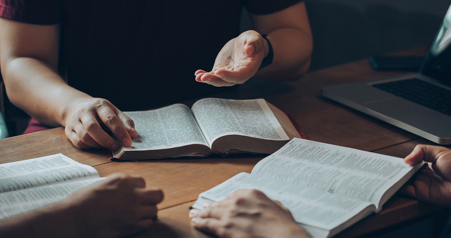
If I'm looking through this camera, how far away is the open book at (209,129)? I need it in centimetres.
I'd estimate 76.1 cm.
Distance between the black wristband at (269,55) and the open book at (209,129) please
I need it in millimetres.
217 mm or so.
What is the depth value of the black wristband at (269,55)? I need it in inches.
35.5 in from the camera.
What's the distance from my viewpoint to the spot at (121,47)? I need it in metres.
Roughly 0.987 m.
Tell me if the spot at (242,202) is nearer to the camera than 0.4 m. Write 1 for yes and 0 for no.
0
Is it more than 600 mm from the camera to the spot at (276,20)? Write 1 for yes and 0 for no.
1
